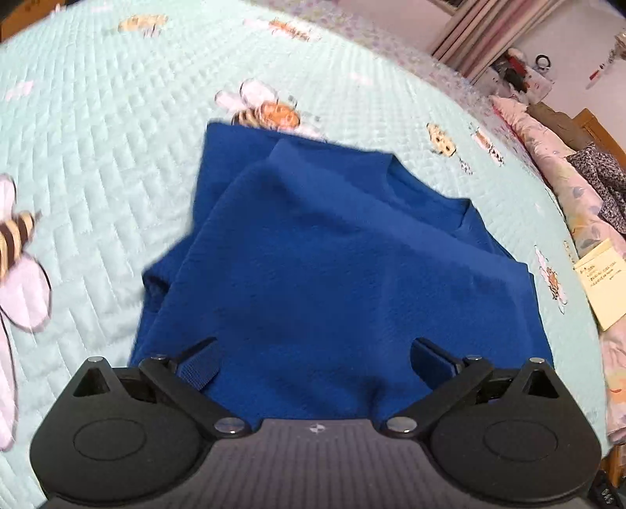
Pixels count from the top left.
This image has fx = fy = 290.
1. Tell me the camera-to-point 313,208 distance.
That's 21.0 cm.
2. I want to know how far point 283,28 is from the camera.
Point 283,28 sits about 46.8 cm away.
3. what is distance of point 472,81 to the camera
Looks like 172.3 cm.
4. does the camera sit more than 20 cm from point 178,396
no
